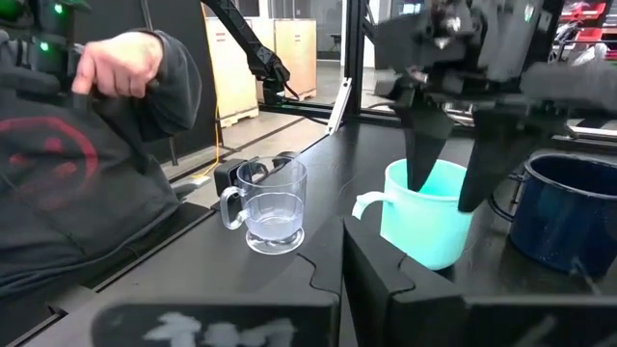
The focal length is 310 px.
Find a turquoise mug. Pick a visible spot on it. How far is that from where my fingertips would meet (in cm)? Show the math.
Where the fingertips would meet: at (340, 227), depth: about 10.9 cm
Turquoise mug: at (425, 226), depth: about 28.4 cm
Ahead = object depth - fingertip depth = 28.4 - 10.9 = 17.5 cm
Right of the fingertips: about 9.5 cm
Down from the fingertips: about 2.9 cm
Distance = sqrt(ahead^2 + right^2 + down^2) = sqrt(17.5^2 + 9.5^2 + 2.9^2) = 20.1 cm
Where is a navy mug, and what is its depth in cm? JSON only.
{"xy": [564, 218], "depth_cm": 28.7}
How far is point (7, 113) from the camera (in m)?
0.51
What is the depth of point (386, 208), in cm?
31.0
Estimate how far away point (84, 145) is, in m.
0.61
